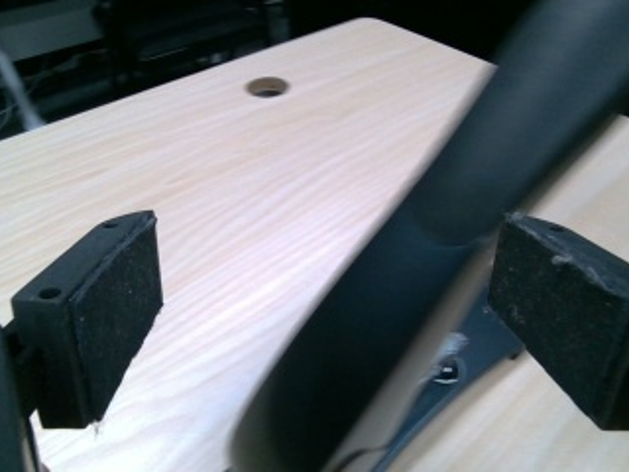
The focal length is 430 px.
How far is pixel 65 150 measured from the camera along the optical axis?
400 mm

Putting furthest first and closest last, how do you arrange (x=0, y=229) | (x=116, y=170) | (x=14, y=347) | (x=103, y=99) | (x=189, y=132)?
1. (x=103, y=99)
2. (x=189, y=132)
3. (x=116, y=170)
4. (x=0, y=229)
5. (x=14, y=347)

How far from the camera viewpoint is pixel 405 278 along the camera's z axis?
111 millimetres

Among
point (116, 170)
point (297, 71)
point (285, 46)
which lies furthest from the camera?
point (285, 46)

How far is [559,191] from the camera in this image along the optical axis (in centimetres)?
37.0

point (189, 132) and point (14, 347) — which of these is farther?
point (189, 132)

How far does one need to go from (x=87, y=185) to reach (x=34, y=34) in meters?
1.37

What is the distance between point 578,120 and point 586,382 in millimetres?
86

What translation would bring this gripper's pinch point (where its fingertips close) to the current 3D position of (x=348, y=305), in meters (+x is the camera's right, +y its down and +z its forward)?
(0.004, 0.017, 0.006)

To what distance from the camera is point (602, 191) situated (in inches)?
14.64

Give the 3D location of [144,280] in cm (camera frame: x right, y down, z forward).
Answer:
(-3.8, 1.0, 9.3)

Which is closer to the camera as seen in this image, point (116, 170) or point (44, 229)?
point (44, 229)

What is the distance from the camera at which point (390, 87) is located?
1.608ft

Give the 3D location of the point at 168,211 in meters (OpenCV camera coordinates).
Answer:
(-0.120, -0.020, 0.345)

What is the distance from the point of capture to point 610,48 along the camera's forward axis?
125mm

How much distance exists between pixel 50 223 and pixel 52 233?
0.039 ft

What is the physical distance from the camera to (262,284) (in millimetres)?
297

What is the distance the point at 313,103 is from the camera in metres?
0.46

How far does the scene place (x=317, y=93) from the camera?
0.48m

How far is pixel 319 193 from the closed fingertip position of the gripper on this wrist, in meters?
0.25

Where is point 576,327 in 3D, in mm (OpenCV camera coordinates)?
(44, 16, 74)

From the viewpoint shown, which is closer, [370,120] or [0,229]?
[0,229]

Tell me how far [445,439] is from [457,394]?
25 mm

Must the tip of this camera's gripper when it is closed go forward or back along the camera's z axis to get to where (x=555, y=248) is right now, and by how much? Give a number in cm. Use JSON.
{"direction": "back", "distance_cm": 3.2}

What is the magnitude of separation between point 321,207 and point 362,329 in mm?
243

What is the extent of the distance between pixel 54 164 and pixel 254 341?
0.27m

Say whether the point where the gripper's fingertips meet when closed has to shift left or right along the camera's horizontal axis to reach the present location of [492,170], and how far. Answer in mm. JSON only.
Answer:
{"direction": "right", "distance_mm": 43}
